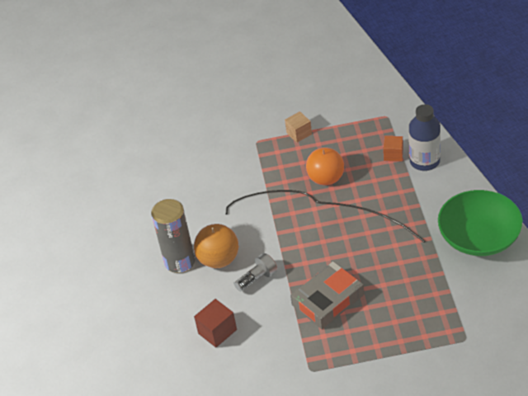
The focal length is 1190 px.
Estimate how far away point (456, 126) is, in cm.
320.9
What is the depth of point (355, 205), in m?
2.04
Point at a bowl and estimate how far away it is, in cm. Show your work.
Position in the image: (479, 222)
Edges: (438, 223), (521, 223)
Span in pixels = 521 − 438 = 83 px
Actual span ≈ 13.5 cm
Depth = focal length × actual span ÷ span in pixels = 1190 × 13.5 ÷ 83 = 193.6 cm
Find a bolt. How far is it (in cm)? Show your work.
Position in the image: (256, 271)
Edges: (235, 287), (272, 260)
Span in pixels = √((272 − 235)² + (287 − 260)²) = 46 px
Actual span ≈ 7.5 cm
Depth = focal length × actual span ÷ span in pixels = 1190 × 7.5 ÷ 46 = 194.0 cm
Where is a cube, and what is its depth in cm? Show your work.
Position in the image: (393, 148)
Edges: (393, 136), (393, 160)
Span in pixels = 160 − 136 = 24 px
Actual span ≈ 4.2 cm
Depth = focal length × actual span ÷ span in pixels = 1190 × 4.2 ÷ 24 = 208.2 cm
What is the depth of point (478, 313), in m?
1.87
